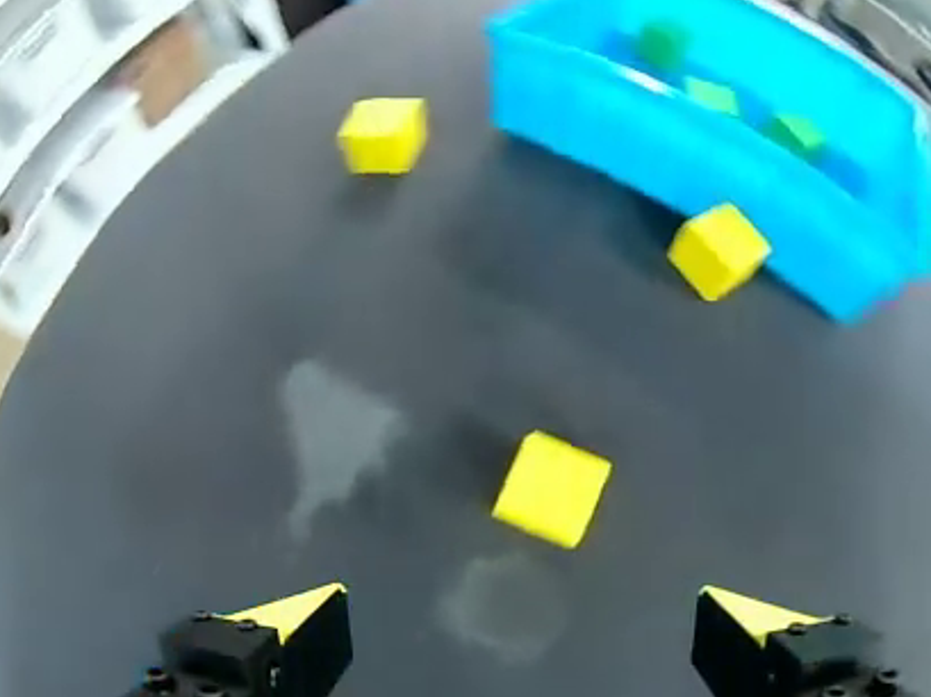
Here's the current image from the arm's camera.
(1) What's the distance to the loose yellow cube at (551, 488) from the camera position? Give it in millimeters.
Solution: 159 millimeters
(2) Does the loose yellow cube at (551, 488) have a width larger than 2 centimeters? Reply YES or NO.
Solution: YES
